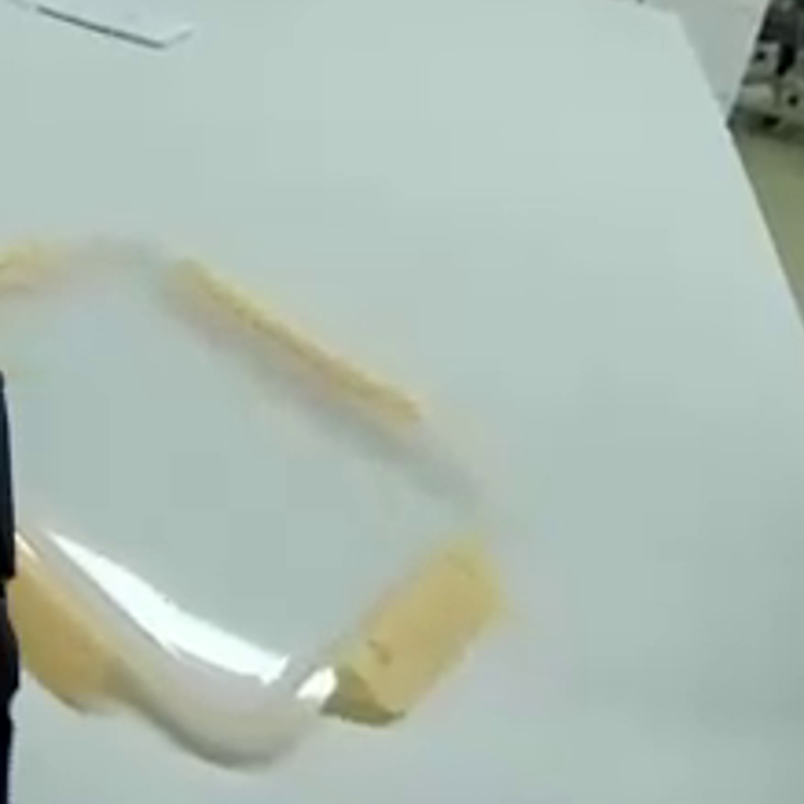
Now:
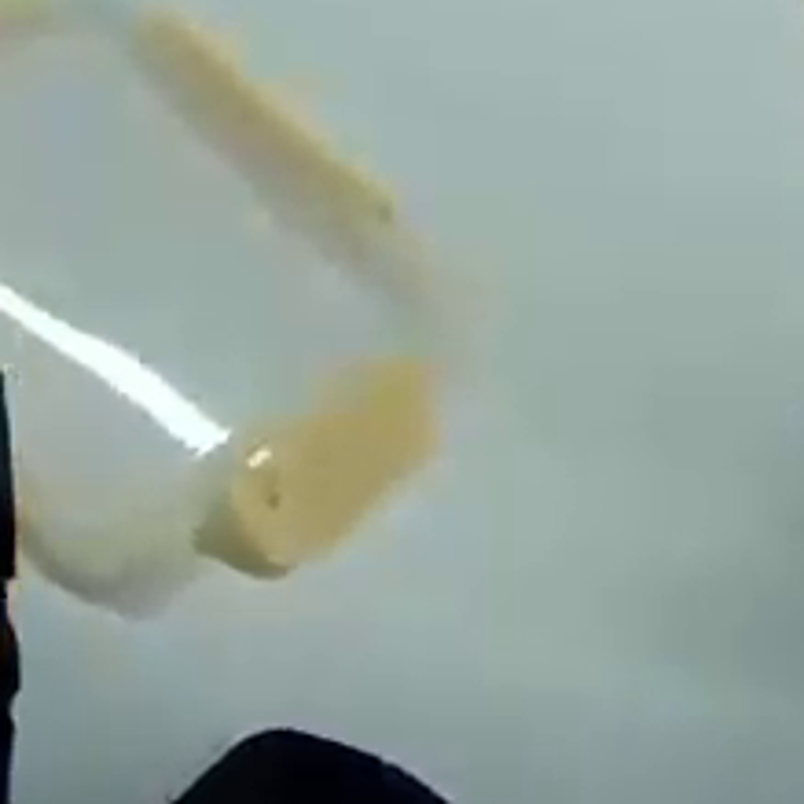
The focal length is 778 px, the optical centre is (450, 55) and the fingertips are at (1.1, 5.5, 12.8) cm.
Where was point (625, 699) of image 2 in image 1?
[693, 783]
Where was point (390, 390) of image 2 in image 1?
[452, 563]
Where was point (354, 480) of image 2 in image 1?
[438, 640]
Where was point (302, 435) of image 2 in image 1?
[392, 609]
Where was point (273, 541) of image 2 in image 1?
[388, 693]
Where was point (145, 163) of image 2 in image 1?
[195, 402]
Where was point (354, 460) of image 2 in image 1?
[438, 622]
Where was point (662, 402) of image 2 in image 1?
[680, 536]
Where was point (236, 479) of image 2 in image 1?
[352, 651]
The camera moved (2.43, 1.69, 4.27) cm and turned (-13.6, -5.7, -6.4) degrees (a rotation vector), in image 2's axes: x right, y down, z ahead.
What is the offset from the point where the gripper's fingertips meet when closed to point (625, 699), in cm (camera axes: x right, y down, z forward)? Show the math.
In image 1: (693, 783)
Lens distortion: too large to triangulate
Estimated depth ≈ 13.7 cm
Right of the camera ≈ 4.3 cm
Down from the camera ≈ 15.7 cm
Offset = (right, down, depth) - fingertips = (4.3, 15.7, 13.7) - (1.1, 5.5, 12.8) = (3.2, 10.2, 0.9) cm
Between the fingers? no
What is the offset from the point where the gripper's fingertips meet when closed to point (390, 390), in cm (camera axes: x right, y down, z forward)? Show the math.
In image 1: (452, 563)
Lens distortion: noticeable, but triangulation still works here
With the camera's turn undone = (452, 563) rotated by (13.6, 5.7, 6.4) degrees = (484, 334)
Disparity in x = 484 - 390 = 94 px
Pixels from centre = 484 - 450 = 34 px
Depth = (focal length * move right - pixels from centre * move ahead) / disparity = (778 * 2.43 - 34 * 4.27) / 94 = (1890.54 - 145.18) / 94 = 1745.36 / 94 = 18.6 cm
Right of the camera ≈ -1.5 cm
Down from the camera ≈ 8.6 cm
Offset = (right, down, depth) - fingertips = (-1.5, 8.6, 18.6) - (1.1, 5.5, 12.8) = (-2.6, 3.1, 5.8) cm
Between the fingers? no
